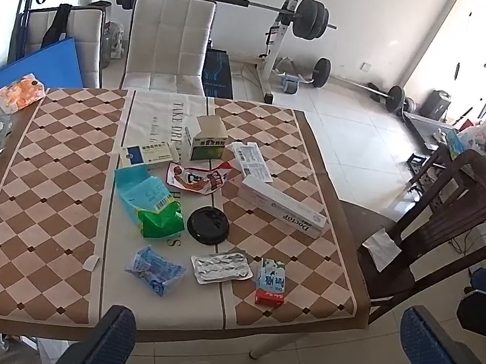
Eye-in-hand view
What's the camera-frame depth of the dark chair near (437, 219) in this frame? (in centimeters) 115.9 centimeters
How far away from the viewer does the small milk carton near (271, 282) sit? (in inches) 23.8 inches
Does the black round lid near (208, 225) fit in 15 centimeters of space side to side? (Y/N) Y
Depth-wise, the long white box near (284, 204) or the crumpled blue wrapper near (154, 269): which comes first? The crumpled blue wrapper
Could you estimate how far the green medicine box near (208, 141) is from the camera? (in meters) 0.739 meters
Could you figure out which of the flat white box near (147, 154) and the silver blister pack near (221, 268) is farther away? The flat white box
